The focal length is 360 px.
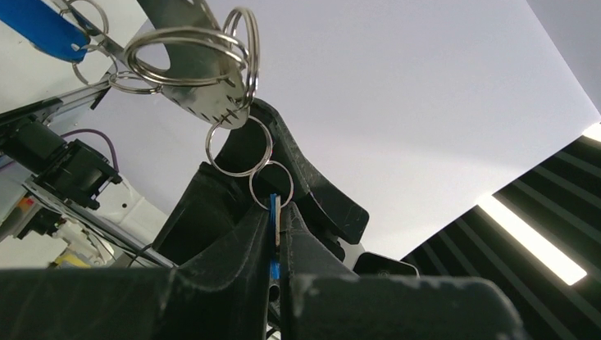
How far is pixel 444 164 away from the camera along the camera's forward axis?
2.940 feet

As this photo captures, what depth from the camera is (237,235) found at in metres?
0.100

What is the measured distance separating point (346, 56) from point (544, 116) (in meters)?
0.517

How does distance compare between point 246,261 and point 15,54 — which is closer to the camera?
point 246,261

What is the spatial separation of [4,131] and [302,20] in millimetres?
556

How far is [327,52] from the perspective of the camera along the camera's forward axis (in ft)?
2.526

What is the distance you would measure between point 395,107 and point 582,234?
1769mm

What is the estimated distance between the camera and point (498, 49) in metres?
0.801

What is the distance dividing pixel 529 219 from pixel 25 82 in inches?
99.58

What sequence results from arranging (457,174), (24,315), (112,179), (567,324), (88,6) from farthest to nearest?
1. (567,324)
2. (457,174)
3. (112,179)
4. (88,6)
5. (24,315)

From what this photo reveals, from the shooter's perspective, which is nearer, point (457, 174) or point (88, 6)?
point (88, 6)

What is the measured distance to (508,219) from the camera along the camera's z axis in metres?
2.295

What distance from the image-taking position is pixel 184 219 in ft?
0.582

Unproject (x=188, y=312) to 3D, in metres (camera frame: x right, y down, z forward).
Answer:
(-0.013, 0.017, 0.042)

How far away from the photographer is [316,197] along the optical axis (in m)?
0.190

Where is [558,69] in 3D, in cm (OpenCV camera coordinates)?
(59.9, -23.4, 83.1)

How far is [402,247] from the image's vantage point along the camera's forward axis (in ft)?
3.213

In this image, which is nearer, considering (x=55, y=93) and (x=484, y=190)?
(x=55, y=93)

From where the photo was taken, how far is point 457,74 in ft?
2.671

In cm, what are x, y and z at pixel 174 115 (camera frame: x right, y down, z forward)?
(-28.8, -12.5, 79.7)

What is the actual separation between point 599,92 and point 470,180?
331 mm

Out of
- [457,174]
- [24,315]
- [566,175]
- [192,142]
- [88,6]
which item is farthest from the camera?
[566,175]

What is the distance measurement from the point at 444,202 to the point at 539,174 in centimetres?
180.4
